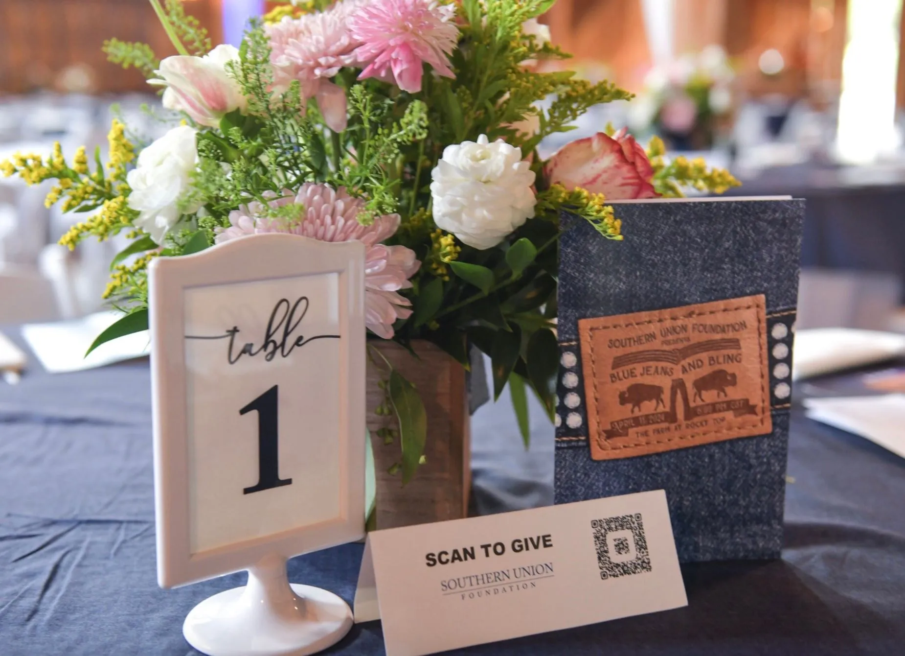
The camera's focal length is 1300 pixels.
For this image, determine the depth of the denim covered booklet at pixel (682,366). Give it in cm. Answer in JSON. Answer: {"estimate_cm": 79.0}
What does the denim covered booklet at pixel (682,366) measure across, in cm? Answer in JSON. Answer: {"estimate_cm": 13.9}
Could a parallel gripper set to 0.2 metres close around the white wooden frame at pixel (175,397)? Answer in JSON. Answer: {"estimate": true}
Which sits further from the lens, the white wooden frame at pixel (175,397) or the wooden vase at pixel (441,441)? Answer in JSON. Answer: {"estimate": "wooden vase"}
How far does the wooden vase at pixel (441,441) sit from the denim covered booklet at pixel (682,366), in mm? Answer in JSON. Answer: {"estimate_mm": 154}
